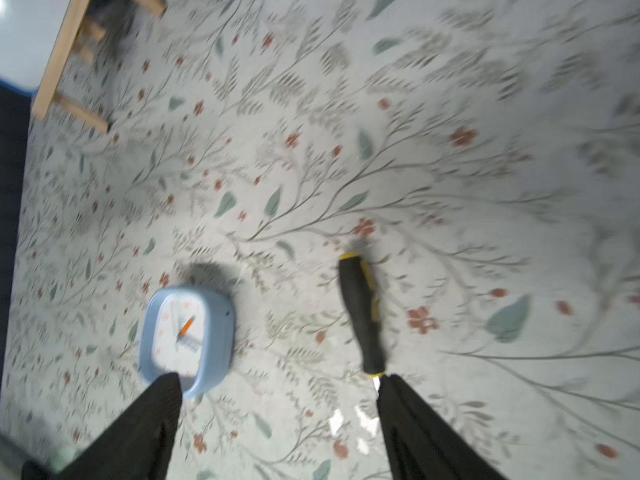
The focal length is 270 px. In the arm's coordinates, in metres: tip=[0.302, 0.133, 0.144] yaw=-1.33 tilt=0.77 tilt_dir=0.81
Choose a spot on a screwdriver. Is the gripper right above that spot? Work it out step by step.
Screwdriver: at (362, 317)
Going straight down, the gripper lands at: (358, 334)
Gap right in the picture ≈ 0.003 m
Gap up in the picture ≈ 0.012 m
Picture right, in the arm's axes = (cos(yaw), sin(yaw)) = (cos(-1.33), sin(-1.33)) = (0.238, -0.971)
Picture up, in the arm's axes = (-sin(yaw), cos(yaw)) = (0.971, 0.238)
Move = gap right * picture right + gap up * picture up = 0.003 * (0.238, -0.971) + 0.012 * (0.971, 0.238) = (0.012, 0.000) m
Goal = tip + move = (0.302, 0.133) + (0.012, 0.000) = (0.314, 0.133) m
Length of the move = sqrt(0.012^2 + 0.000^2) = 0.012 m
Lined up (within 0.02 m)? 0.012 < 0.02, so yes
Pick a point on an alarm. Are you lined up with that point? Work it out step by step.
Alarm: at (186, 333)
Going straight down, the gripper lands at: (358, 334)
Gap right in the picture ≈ -0.181 m
Gap up in the picture ≈ -0.014 m
Picture right, in the arm's axes = (cos(yaw), sin(yaw)) = (cos(-1.33), sin(-1.33)) = (0.238, -0.971)
Picture up, in the arm's axes = (-sin(yaw), cos(yaw)) = (0.971, 0.238)
Move = gap right * picture right + gap up * picture up = -0.181 * (0.238, -0.971) + (-0.014) * (0.971, 0.238) = (-0.057, 0.172) m
Goal = tip + move = (0.302, 0.133) + (-0.057, 0.172) = (0.245, 0.305) m
Length of the move = sqrt((-0.057)^2 + 0.172^2) = 0.181 m
Lined up (within 0.02 m)? 0.181 >= 0.02, so no
